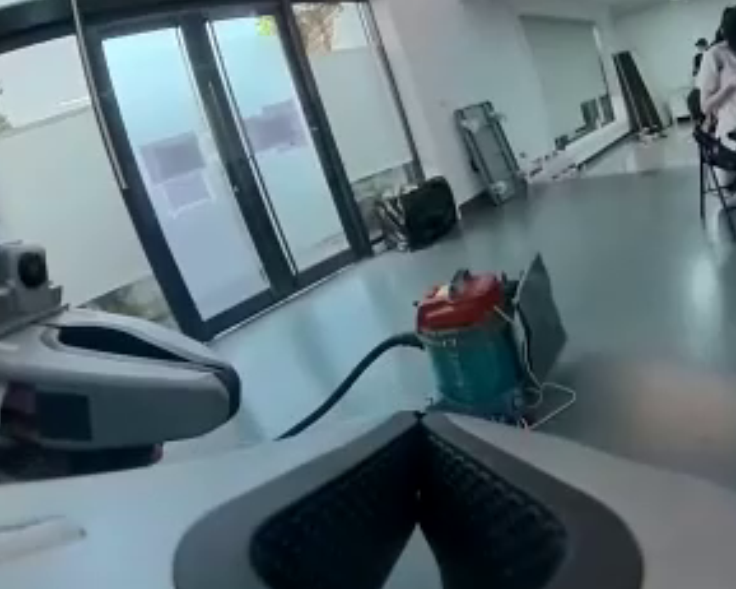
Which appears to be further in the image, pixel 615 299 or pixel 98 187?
pixel 98 187

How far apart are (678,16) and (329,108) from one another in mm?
7459

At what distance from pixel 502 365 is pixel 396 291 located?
1.531 metres

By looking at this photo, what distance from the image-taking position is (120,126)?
7.803 feet

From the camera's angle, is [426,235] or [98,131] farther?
[426,235]

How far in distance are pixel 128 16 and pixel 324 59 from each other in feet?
5.595

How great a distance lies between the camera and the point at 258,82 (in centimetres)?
287.7

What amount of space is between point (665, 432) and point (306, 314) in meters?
2.326

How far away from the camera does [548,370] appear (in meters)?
1.238

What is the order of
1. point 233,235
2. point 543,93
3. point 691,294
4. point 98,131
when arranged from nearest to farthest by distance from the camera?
point 691,294
point 98,131
point 233,235
point 543,93

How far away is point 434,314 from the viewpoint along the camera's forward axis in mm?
1178

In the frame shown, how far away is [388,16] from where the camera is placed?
3179 millimetres

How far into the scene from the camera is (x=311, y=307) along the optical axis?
2.949 metres

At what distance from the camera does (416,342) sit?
4.466ft

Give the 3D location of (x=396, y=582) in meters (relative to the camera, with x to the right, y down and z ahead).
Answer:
(0.050, 0.717, 0.881)

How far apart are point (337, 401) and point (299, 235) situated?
2027 mm

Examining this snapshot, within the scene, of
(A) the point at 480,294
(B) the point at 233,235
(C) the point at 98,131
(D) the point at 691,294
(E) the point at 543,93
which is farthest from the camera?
(E) the point at 543,93

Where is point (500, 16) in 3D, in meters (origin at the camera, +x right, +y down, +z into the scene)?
(1.673, -3.593, 4.032)

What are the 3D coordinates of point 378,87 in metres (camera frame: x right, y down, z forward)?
(0.065, -2.051, 3.522)

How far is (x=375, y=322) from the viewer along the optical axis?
2328 mm

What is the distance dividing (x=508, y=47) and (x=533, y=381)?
4751 mm

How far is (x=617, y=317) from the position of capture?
1431 mm

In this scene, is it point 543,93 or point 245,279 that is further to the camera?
point 543,93
